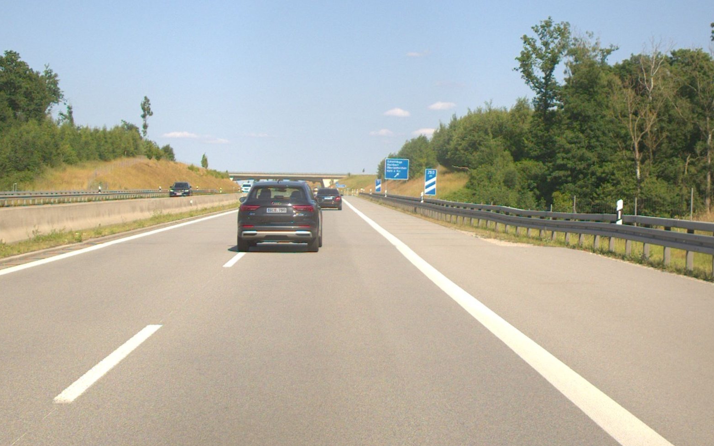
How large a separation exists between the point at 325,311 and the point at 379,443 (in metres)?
9.78

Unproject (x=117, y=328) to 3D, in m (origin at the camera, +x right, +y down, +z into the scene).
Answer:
(-2.54, 1.10, 16.52)

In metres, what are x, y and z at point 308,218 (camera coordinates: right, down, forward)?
(-1.01, -0.10, 32.39)

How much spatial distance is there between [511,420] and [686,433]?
4.02 ft

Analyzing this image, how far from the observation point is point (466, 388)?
1193cm

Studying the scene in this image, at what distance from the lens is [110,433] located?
9.58 meters

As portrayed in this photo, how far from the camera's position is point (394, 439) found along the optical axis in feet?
31.2

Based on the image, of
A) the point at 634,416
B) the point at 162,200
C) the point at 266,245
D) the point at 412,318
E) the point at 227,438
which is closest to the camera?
the point at 227,438

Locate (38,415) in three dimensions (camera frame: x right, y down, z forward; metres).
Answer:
(-2.10, 1.26, 10.31)

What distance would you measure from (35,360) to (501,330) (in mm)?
5368

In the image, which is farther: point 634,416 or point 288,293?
point 288,293

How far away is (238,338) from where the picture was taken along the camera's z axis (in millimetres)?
15510

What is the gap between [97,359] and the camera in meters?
13.6

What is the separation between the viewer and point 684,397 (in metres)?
11.5

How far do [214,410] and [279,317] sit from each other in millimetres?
7607

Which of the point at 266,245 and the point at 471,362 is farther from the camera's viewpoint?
the point at 266,245

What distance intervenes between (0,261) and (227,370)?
17521 millimetres

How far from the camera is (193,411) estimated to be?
10551 millimetres

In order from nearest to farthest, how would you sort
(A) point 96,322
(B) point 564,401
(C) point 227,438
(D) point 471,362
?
(C) point 227,438, (B) point 564,401, (D) point 471,362, (A) point 96,322

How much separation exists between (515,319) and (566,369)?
15.4ft

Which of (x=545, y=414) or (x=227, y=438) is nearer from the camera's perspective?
(x=227, y=438)

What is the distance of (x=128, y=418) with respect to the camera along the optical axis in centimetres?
1023

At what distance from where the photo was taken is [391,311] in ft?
62.6
